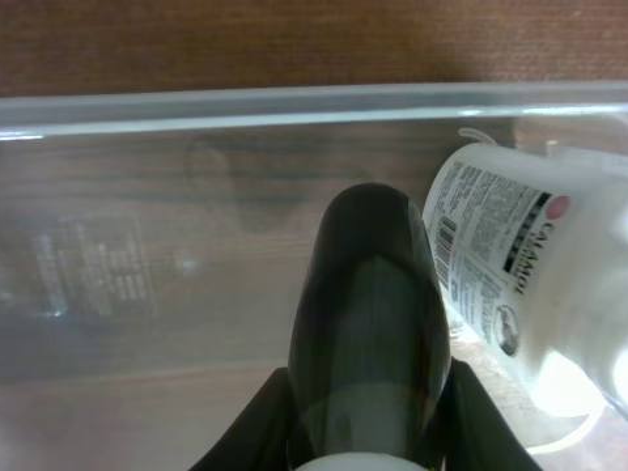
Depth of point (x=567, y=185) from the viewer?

Approximately 10.6 cm.

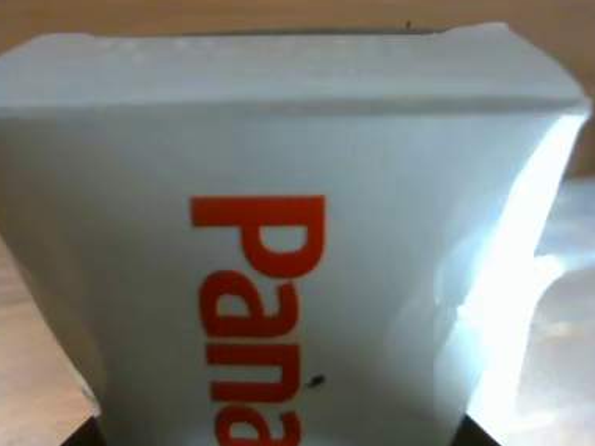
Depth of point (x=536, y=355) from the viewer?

Approximately 38.1 cm.

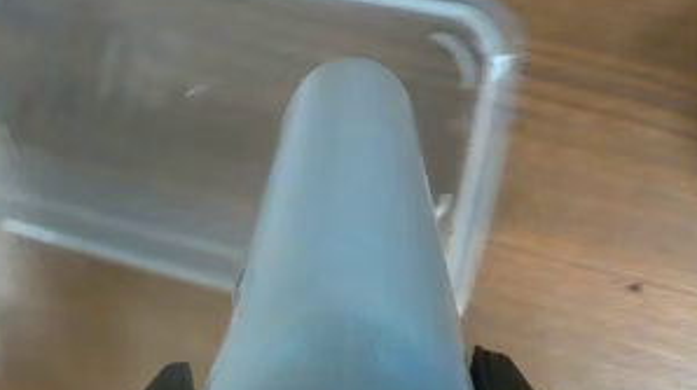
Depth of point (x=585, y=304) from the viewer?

Approximately 38.5 cm.

